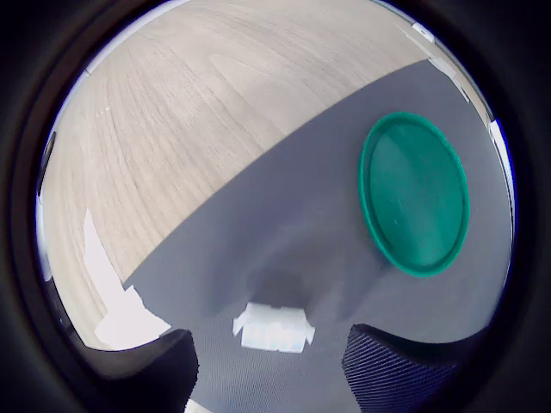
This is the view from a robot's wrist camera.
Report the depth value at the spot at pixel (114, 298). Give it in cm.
The distance from the camera to the spot at pixel (114, 298) is 10 cm.
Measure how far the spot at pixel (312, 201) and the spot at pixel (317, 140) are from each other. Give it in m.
The straight-line distance between the spot at pixel (312, 201) and the spot at pixel (317, 140) is 0.03 m.
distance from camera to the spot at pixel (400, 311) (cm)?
In this image, the depth of the spot at pixel (400, 311) is roughly 10 cm.
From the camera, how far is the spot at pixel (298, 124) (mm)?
Looking through the camera, the spot at pixel (298, 124) is about 107 mm away.
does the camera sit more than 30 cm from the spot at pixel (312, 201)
No.
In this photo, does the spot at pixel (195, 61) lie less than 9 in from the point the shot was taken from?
Yes.
